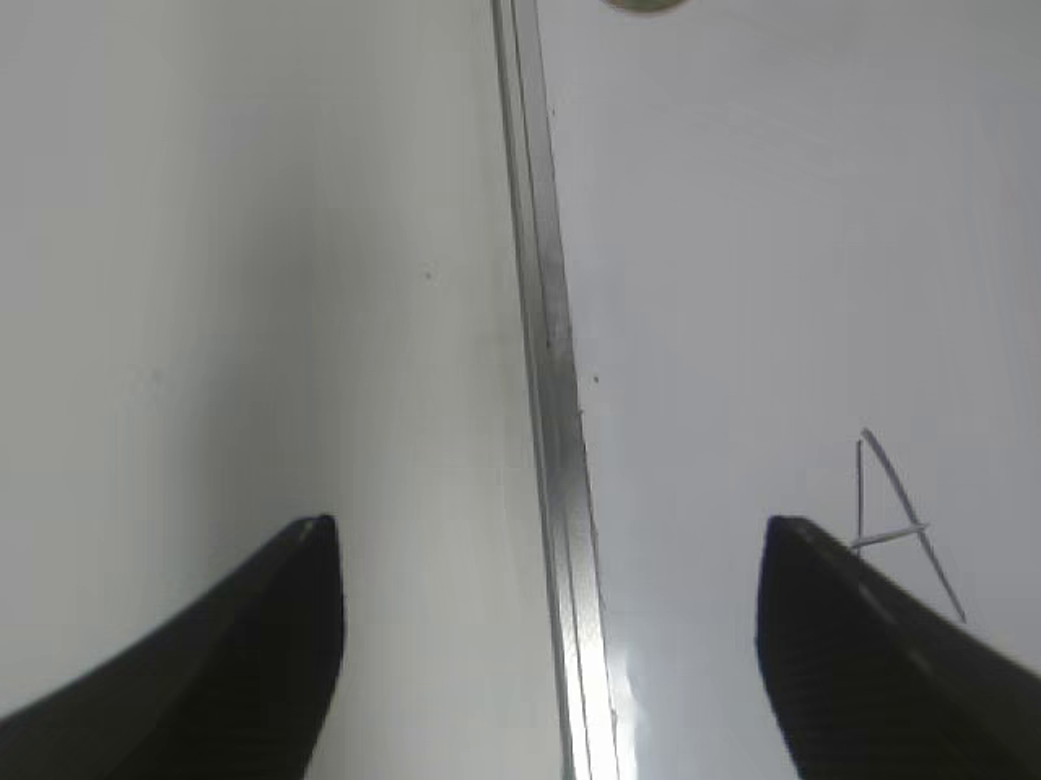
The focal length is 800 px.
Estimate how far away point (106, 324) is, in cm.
32.1
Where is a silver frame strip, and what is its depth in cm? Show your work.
Position in the image: (570, 535)
Endpoints: (530, 392), (575, 387)
Apparent size = √((575 − 530)² + (392 − 387)²) = 45 px
Real size ≈ 1.8 cm
Distance = focal length × real size ÷ apparent size = 800 × 1.8 ÷ 45 = 32.0 cm
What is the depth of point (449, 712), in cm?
30.4
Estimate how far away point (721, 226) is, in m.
0.34
